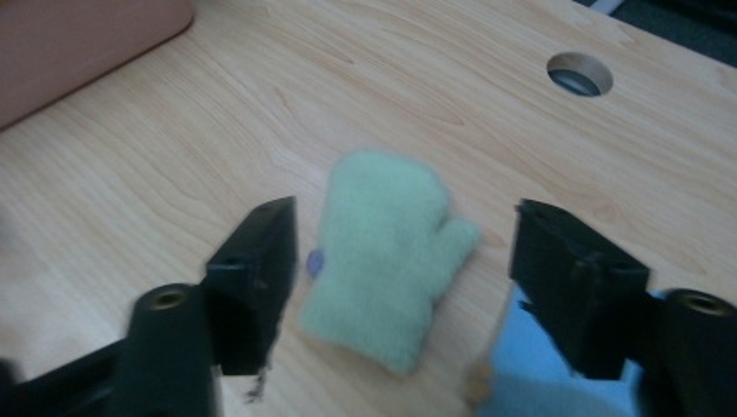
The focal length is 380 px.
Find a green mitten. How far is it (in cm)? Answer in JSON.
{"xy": [388, 252], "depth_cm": 19.5}
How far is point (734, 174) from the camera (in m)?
0.242
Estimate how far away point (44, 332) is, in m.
0.188
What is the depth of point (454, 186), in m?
0.234
